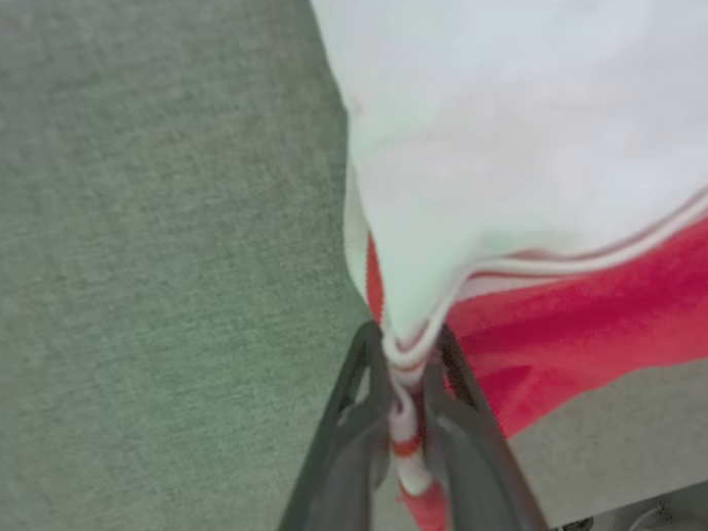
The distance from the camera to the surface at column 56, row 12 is 88 mm.
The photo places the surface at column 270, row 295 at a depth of 118 mm.
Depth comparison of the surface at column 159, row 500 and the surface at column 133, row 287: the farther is the surface at column 159, row 500.
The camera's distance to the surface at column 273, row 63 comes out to 94 mm.
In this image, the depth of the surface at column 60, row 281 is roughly 111 mm.
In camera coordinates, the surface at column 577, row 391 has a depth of 130 mm.
